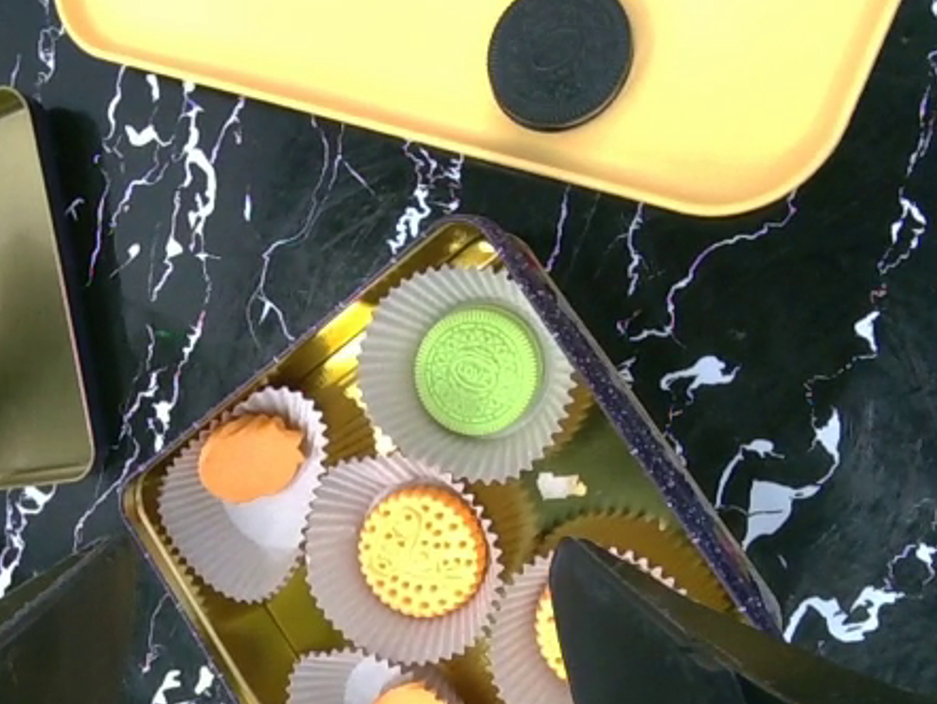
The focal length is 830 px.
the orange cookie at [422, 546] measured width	4.8 cm
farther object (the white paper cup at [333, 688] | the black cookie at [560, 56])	The white paper cup
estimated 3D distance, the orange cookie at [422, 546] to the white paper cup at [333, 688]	6.3 cm
